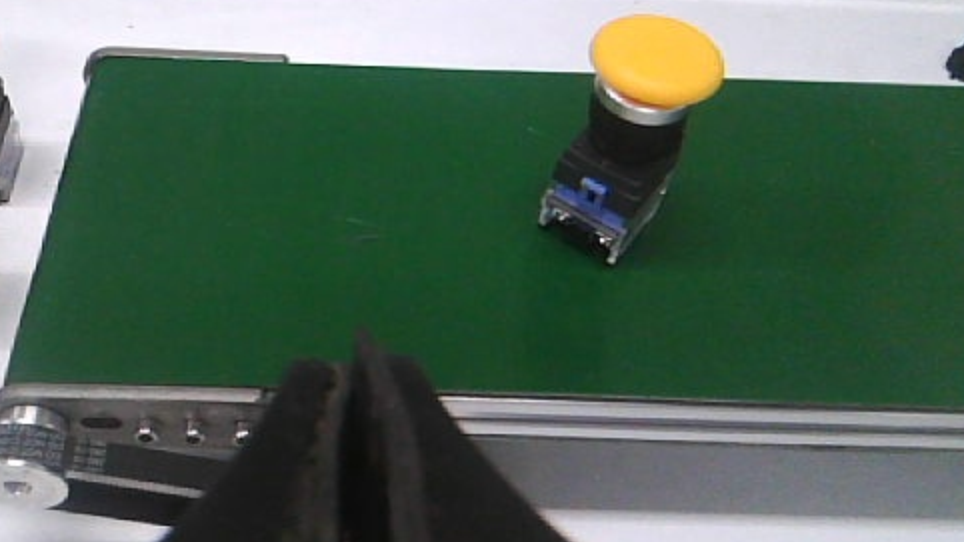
For my lab report, what is the width of the yellow button at (659, 61)? Round it. Answer in a sentence.
Answer:
The physical width of the yellow button at (659, 61) comes out to 4cm.
